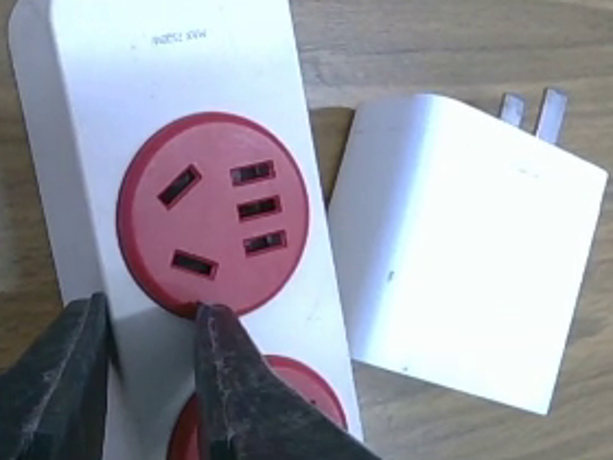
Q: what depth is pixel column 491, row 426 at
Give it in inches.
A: 8.8
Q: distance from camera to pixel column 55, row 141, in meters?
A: 0.142
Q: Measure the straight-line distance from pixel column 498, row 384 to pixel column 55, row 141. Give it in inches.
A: 4.1
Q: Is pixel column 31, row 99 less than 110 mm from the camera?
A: no
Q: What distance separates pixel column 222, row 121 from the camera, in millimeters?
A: 145
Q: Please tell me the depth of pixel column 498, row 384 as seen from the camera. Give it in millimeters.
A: 184
